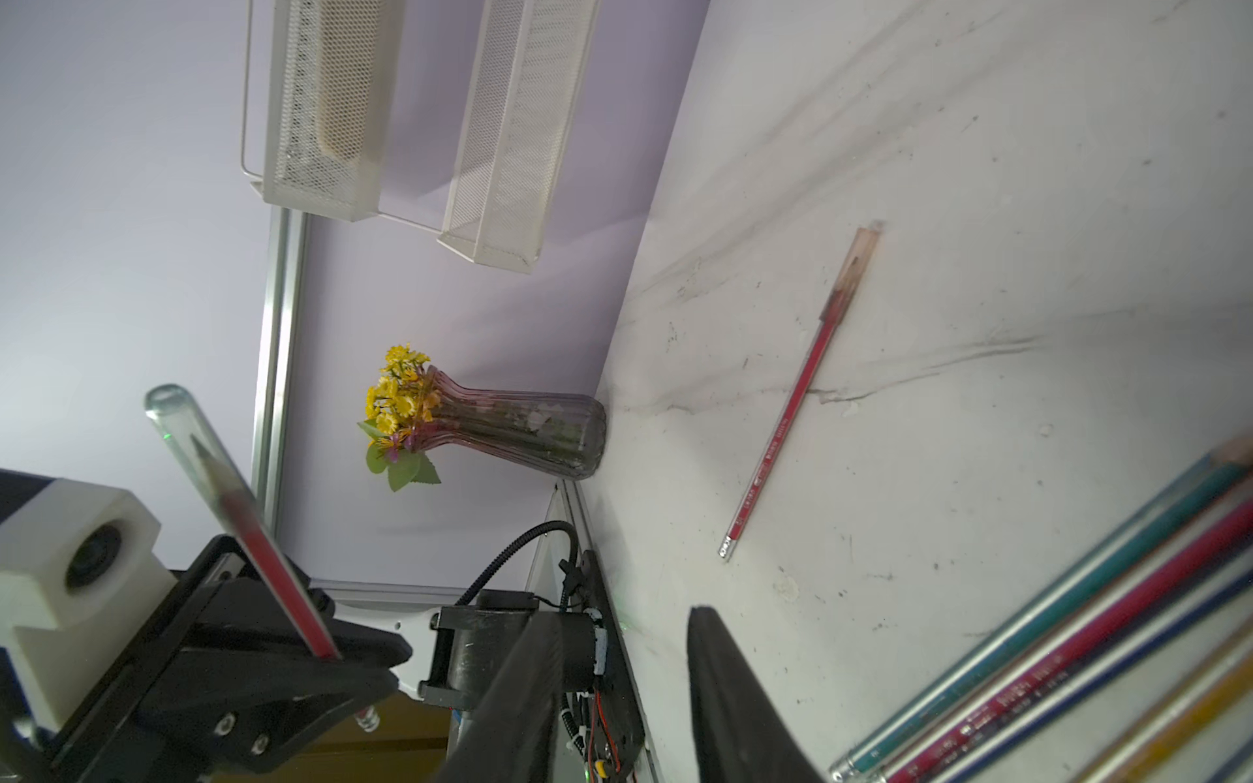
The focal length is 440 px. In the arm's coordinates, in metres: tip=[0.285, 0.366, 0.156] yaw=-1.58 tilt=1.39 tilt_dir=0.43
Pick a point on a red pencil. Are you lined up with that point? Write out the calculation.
Red pencil: at (868, 235)
Where the gripper would land if lowered vertically: (1015, 666)
Gap right in the picture ≈ 0.020 m (as if seen from straight overhead; perspective puts the point's pixel left of the landing spot)
Gap up in the picture ≈ 0.174 m
Picture right, in the arm's axes = (cos(yaw), sin(yaw)) = (cos(-1.58), sin(-1.58)) = (-0.009, -1.000)
Picture up, in the arm's axes = (-sin(yaw), cos(yaw)) = (1.000, -0.009)
Move = gap right * picture right + gap up * picture up = 0.020 * (-0.009, -1.000) + 0.174 * (1.000, -0.009) = (0.174, -0.022) m
Target = tip + move = (0.285, 0.366) + (0.174, -0.022) = (0.459, 0.344) m
Length of the move = sqrt(0.174^2 + (-0.022)^2) = 0.175 m
Lined up (within 0.02 m)? 0.175 >= 0.02, so no
